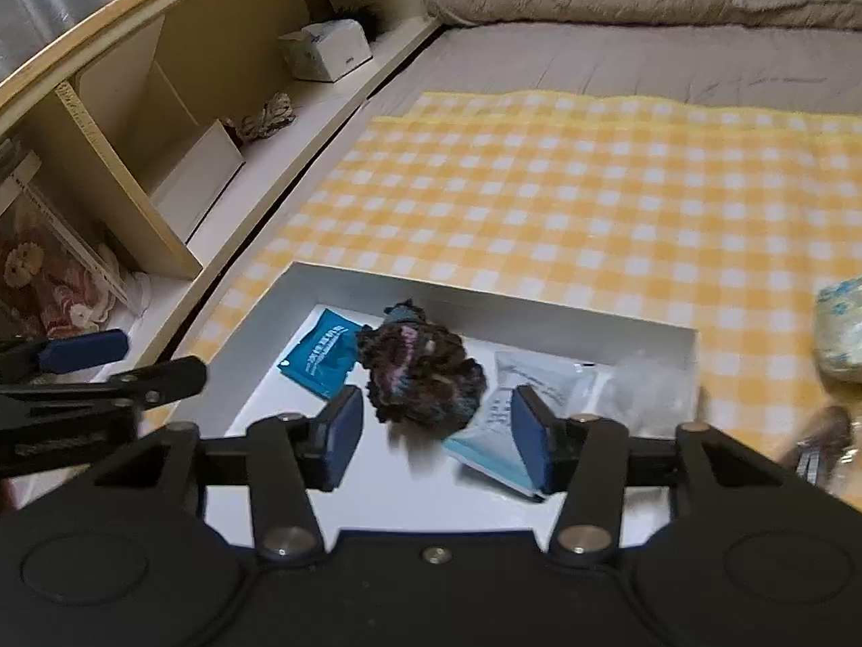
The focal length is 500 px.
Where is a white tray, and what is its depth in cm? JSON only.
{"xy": [424, 502], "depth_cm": 27.8}
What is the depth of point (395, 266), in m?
0.435
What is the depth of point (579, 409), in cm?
29.4
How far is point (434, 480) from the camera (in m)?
0.287
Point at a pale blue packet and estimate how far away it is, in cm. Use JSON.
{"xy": [495, 434], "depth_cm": 27.4}
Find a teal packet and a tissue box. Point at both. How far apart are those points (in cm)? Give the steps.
Teal packet: pixel (317, 351), depth ≈ 36.4 cm
Tissue box: pixel (327, 52), depth ≈ 71.9 cm
Offset in the image plane ≈ 40.9 cm
Depth offset = 71.9 - 36.4 = 35.5 cm
Straight-line distance = sqrt(offset in the image plane^2 + depth offset^2) = sqrt(40.9^2 + 35.5^2) = 54.2 cm
